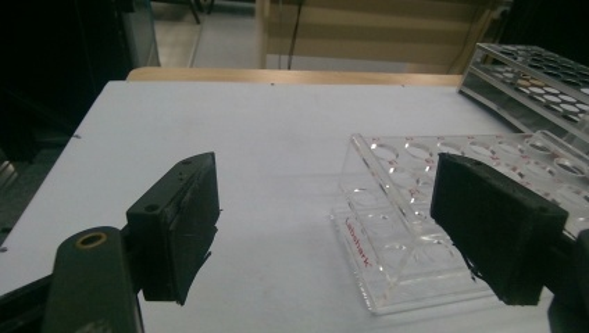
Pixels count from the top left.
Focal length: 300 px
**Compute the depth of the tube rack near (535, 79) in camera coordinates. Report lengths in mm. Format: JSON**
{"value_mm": 338}

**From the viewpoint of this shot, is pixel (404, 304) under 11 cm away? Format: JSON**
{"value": false}

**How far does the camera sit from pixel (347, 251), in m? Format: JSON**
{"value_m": 0.202}

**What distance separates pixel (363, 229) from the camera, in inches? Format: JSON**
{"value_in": 7.2}

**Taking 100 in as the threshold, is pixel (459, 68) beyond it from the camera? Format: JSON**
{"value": false}

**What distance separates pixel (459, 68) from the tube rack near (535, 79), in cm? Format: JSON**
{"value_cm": 157.1}

